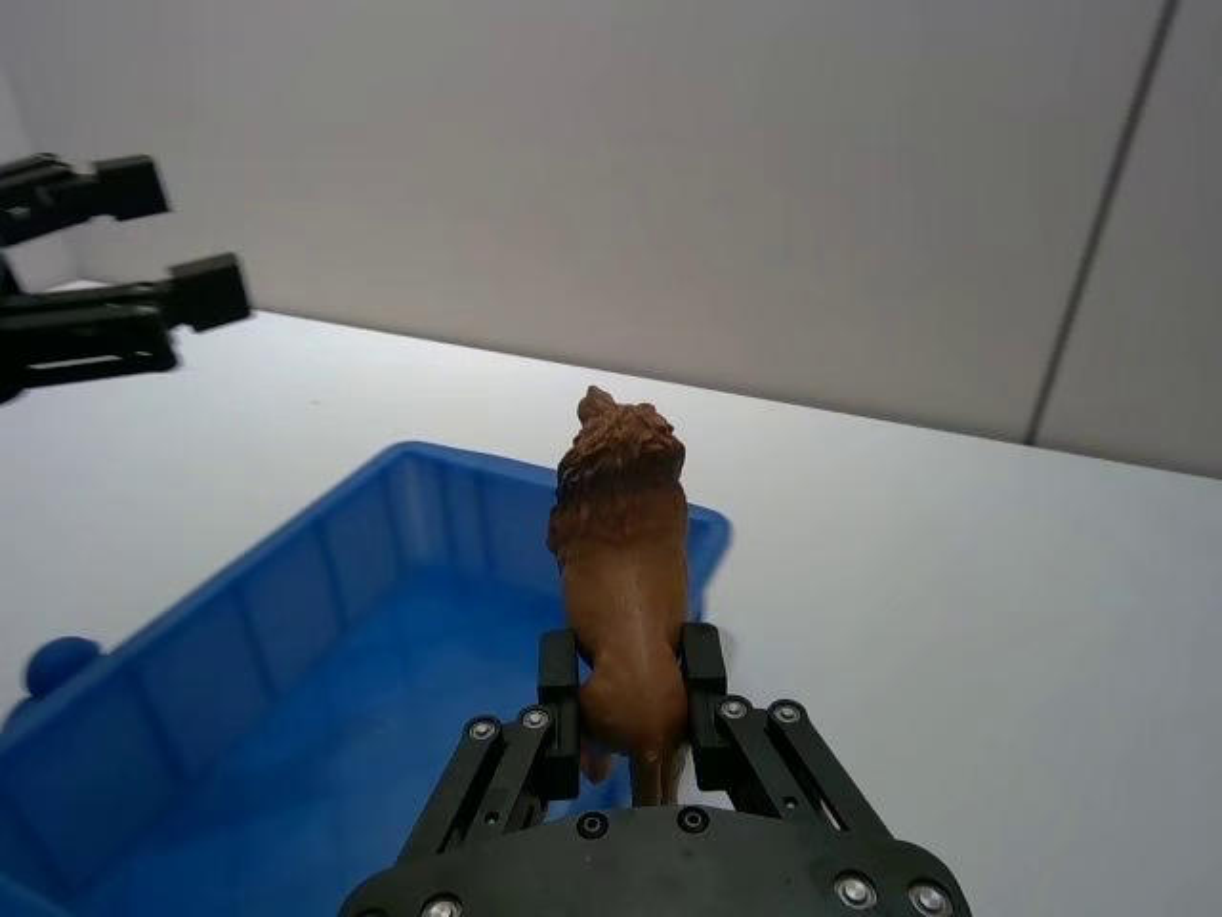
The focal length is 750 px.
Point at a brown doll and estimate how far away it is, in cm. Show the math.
Pixel: (615, 554)
Edges: (618, 402), (618, 749)
Apparent span = 749 - 402 = 347 px
Physical span ≈ 7.5 cm
Distance from the camera = focal length * physical span / apparent span = 750 * 7.5 / 347 = 16.2 cm
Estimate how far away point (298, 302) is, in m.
0.725
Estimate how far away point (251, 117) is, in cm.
64.1
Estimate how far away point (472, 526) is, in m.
0.384
